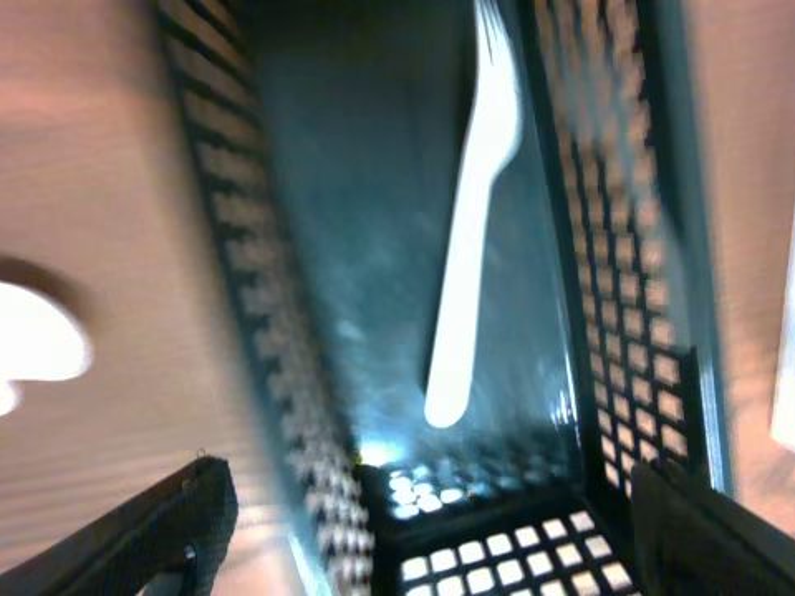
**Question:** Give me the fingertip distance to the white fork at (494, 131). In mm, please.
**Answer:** 157

